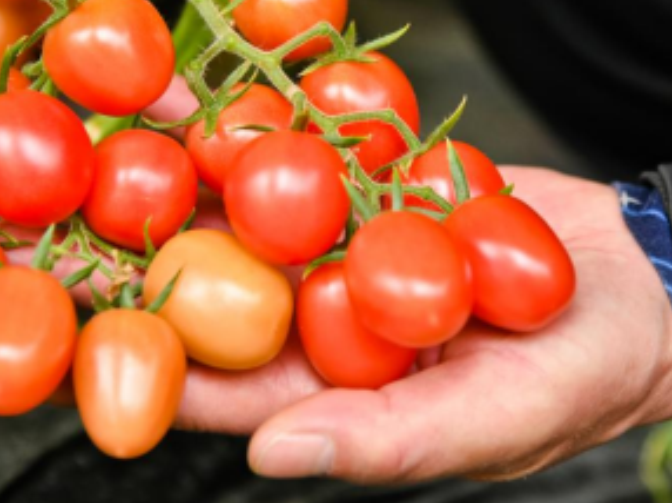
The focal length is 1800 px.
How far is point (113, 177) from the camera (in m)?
0.53
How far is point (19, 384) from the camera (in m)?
0.49
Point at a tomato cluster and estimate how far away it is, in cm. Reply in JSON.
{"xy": [151, 189], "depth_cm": 52.3}
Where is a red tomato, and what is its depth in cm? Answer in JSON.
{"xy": [128, 381], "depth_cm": 49.2}
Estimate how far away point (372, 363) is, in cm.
51.7
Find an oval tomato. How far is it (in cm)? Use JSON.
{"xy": [222, 299], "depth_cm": 50.5}
